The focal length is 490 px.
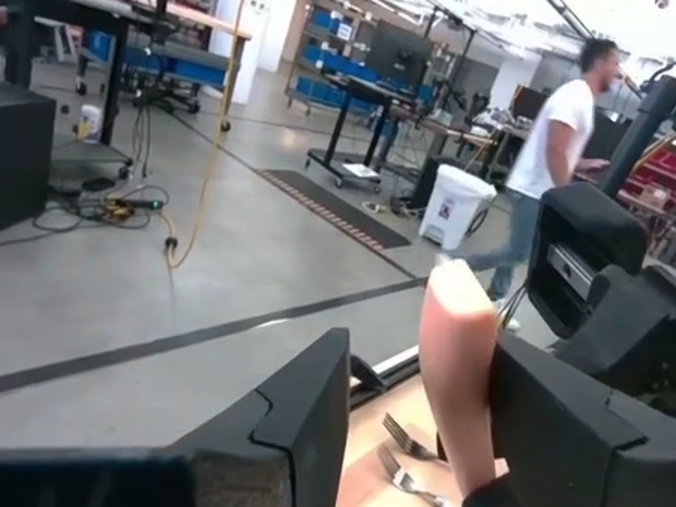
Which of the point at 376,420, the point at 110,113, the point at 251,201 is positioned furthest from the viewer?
the point at 251,201

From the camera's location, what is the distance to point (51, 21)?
2695 mm

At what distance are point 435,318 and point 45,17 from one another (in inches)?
125.07

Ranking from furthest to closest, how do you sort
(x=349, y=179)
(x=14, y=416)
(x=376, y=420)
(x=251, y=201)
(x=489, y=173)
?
1. (x=489, y=173)
2. (x=349, y=179)
3. (x=251, y=201)
4. (x=14, y=416)
5. (x=376, y=420)

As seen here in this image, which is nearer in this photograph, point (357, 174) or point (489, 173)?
point (357, 174)

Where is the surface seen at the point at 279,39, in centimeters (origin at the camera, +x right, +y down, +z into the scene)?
(-70.6, -261.7, 605.9)

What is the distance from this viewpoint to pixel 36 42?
2671mm

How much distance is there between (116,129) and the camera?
3.687 meters

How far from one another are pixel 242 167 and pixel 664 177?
145.83 inches

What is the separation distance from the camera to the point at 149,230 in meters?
2.712

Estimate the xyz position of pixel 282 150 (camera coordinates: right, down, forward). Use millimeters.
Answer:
(-571, -1073, 5171)

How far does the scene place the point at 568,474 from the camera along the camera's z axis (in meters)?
0.066

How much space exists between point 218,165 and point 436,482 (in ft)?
12.517

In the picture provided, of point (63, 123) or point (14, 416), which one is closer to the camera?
point (14, 416)

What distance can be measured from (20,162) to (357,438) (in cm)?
225.6

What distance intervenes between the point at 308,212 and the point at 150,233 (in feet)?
4.391

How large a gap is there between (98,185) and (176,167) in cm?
77.9

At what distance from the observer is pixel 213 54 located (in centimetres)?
450.9

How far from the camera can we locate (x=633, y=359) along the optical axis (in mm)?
137

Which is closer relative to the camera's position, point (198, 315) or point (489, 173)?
point (198, 315)

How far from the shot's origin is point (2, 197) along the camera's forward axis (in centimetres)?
217.9

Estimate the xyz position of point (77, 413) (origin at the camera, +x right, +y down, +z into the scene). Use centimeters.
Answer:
(-78.2, 48.1, 150.1)

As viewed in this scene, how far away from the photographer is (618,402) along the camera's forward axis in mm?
67
